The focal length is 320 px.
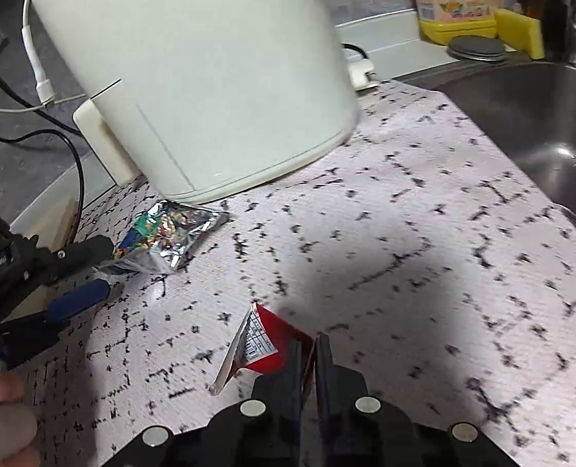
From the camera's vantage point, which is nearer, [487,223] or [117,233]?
[487,223]

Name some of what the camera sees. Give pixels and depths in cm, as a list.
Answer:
- red-and-white wrapper (261, 347): 12.9 cm
- patterned mat (434, 272): 16.1 cm

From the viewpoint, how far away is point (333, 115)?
0.23 metres

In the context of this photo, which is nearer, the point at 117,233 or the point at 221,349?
the point at 221,349

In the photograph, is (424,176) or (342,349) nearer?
(342,349)

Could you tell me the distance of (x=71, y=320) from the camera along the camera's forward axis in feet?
0.84

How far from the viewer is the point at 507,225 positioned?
15.8cm

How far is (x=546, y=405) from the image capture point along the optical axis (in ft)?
0.30

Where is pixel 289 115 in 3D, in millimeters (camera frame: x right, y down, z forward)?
(0, -84, 214)

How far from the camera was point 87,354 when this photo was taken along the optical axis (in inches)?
8.48

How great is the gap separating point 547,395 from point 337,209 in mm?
171

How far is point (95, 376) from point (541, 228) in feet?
1.10

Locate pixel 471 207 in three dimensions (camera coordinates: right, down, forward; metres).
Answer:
(0.114, -0.019, 0.174)

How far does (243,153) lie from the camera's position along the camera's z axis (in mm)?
226

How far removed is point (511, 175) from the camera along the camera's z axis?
180 millimetres

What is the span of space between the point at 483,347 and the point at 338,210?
12.7 centimetres

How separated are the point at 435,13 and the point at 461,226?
0.35 m

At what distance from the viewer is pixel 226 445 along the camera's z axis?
0.06m
